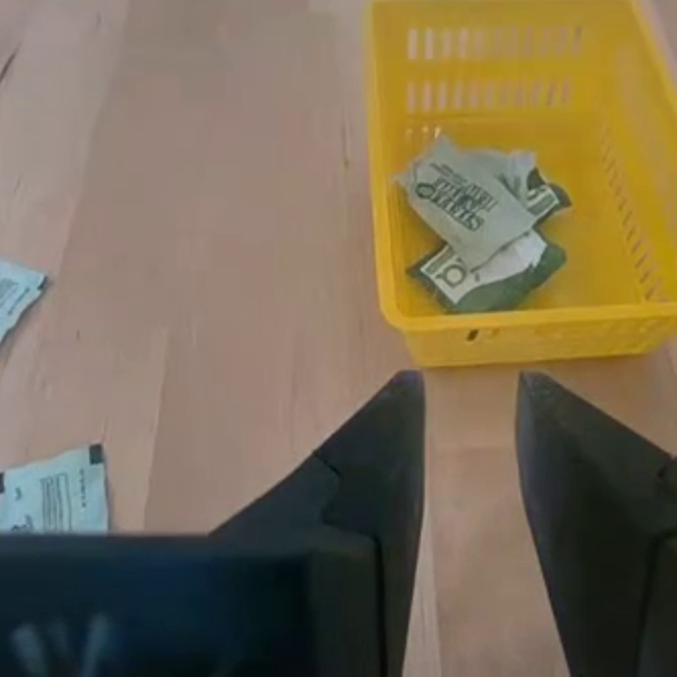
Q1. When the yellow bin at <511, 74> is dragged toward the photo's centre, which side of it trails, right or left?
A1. right

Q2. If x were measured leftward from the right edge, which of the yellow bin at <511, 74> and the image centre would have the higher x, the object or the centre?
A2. the centre

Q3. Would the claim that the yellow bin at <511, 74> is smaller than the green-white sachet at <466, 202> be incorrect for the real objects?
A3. yes

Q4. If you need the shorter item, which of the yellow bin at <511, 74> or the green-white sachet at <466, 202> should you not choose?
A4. the yellow bin

